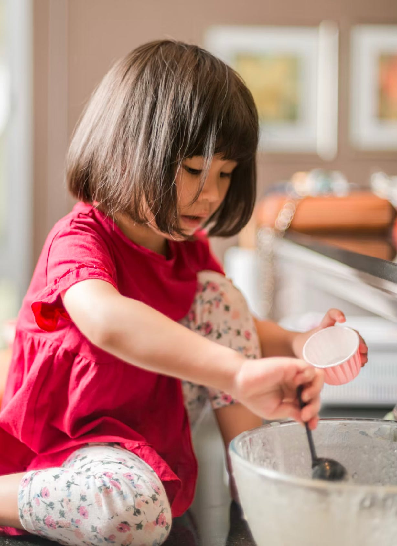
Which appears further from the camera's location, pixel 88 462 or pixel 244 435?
pixel 88 462

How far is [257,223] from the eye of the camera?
2262mm

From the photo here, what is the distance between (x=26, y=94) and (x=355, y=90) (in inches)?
66.3

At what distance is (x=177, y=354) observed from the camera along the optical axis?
0.62 m

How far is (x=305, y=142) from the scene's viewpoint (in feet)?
11.5

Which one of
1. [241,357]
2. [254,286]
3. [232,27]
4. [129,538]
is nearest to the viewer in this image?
[241,357]

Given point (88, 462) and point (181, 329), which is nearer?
point (181, 329)

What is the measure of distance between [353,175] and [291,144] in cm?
37

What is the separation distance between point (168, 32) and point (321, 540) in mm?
3206

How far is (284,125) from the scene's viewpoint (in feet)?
11.4

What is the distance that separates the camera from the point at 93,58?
3.31 metres

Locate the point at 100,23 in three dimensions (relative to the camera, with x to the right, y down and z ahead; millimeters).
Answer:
(-489, -1244, 3311)

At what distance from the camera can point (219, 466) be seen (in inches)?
42.2

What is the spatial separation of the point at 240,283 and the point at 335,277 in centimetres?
134

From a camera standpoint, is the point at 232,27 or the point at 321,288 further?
the point at 232,27

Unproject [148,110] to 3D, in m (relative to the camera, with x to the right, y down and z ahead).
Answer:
(-0.06, -0.20, 0.82)

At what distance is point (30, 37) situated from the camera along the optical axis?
10.8 feet

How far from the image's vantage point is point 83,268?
729 mm

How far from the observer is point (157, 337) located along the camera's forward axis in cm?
63

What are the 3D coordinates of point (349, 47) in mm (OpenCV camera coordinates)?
(786, -1177, 3459)

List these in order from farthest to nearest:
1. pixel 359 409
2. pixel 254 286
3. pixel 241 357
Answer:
pixel 254 286
pixel 359 409
pixel 241 357

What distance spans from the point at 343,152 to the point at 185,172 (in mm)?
2850

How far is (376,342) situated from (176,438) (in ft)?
2.38
